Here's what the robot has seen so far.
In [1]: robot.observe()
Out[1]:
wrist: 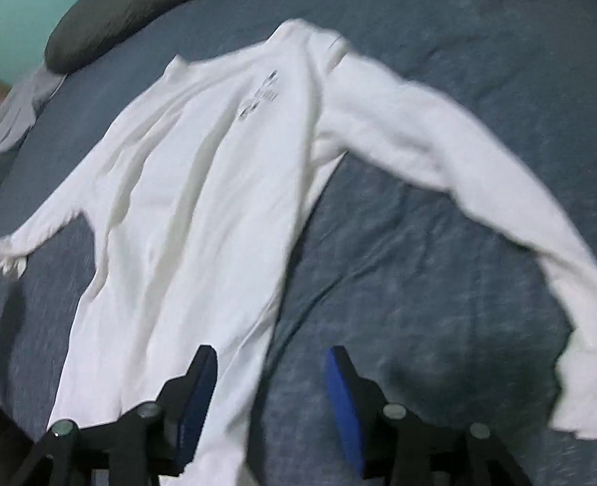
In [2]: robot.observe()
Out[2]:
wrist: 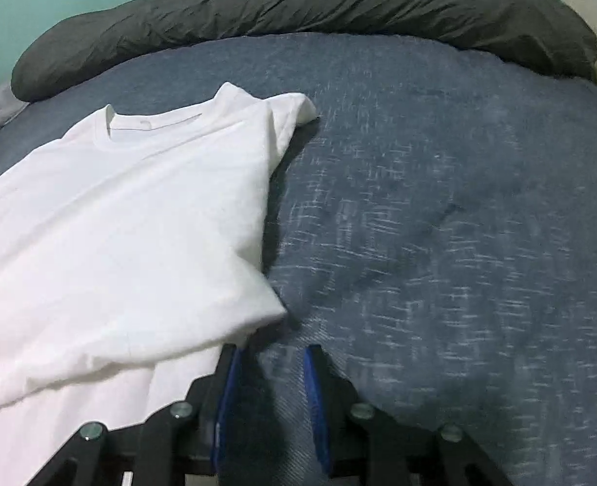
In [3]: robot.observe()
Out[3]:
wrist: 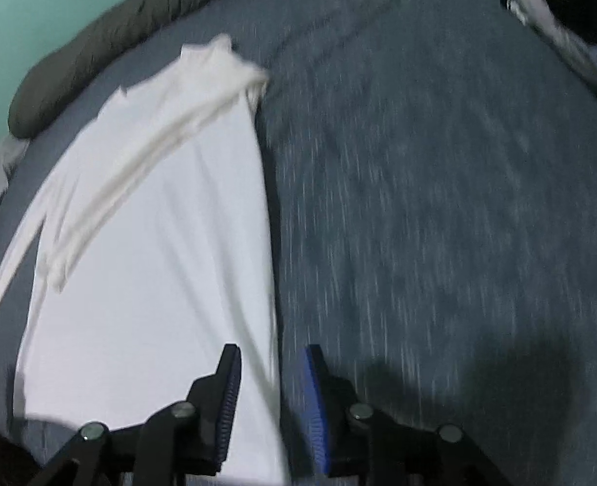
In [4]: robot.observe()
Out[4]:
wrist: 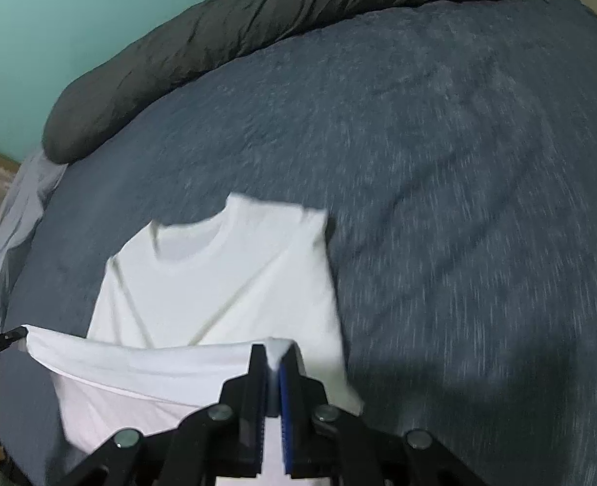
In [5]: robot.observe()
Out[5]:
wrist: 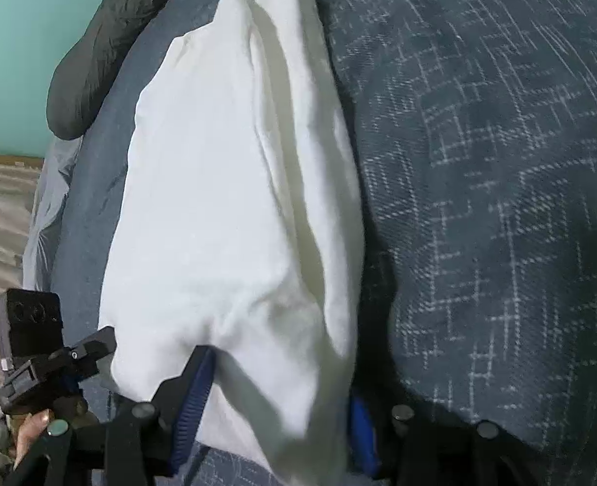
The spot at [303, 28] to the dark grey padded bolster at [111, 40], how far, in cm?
Going straight from the spot at [303, 28] to the dark grey padded bolster at [111, 40] covers 85.7 centimeters.

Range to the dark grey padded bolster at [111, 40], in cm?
Relative to the camera, the dark grey padded bolster at [111, 40] sits at a depth of 58.9 centimeters.

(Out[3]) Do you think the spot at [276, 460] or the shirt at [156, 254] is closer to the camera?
Looking at the spot at [276, 460] and the shirt at [156, 254], what sits nearer the lens is the spot at [276, 460].

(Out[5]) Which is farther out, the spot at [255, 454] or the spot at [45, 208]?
In terms of distance to the camera, between the spot at [255, 454] and the spot at [45, 208] the larger belongs to the spot at [45, 208].

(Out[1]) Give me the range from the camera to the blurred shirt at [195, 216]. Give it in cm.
In camera coordinates, the blurred shirt at [195, 216] has a depth of 29.0 centimeters.

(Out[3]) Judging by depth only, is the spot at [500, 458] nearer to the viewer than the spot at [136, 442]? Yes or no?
No

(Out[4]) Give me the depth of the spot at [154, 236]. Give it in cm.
Along the camera's viewing axis, the spot at [154, 236] is 45.9 centimeters out.

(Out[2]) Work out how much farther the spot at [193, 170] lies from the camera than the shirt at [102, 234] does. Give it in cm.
With the shirt at [102, 234] set to zero depth, the spot at [193, 170] sits at 2.6 centimeters.

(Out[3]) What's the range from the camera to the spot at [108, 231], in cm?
From the lens, the spot at [108, 231] is about 32.5 centimeters away.

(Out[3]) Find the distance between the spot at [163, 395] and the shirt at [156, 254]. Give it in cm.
The actual distance between the spot at [163, 395] and the shirt at [156, 254] is close to 13.4 centimeters.

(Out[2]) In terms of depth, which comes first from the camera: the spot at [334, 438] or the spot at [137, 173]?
Out of the spot at [334, 438] and the spot at [137, 173], closest to the camera is the spot at [334, 438].

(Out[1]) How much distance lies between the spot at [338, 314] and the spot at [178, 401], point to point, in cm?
In the real scene, the spot at [338, 314] and the spot at [178, 401] are separated by 17.1 centimeters, point to point.

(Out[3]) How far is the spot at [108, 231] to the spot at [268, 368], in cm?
Between the spot at [108, 231] and the spot at [268, 368], the distance is 27.9 centimeters.

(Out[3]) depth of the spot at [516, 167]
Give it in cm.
The photo places the spot at [516, 167] at a depth of 18.1 centimeters.

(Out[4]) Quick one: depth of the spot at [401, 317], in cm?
Seen from the camera, the spot at [401, 317] lies at a depth of 26.6 centimeters.

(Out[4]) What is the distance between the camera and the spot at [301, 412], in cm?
From the look of it, the spot at [301, 412] is 7.7 centimeters from the camera.

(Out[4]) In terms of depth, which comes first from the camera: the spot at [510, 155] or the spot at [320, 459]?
Weighing the spot at [510, 155] against the spot at [320, 459] for camera distance, the nearer is the spot at [320, 459].

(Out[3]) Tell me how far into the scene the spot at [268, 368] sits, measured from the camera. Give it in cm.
Along the camera's viewing axis, the spot at [268, 368] is 18.4 centimeters out.

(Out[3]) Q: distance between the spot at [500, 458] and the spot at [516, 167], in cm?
The direct distance between the spot at [500, 458] and the spot at [516, 167] works out to 19.6 centimeters.

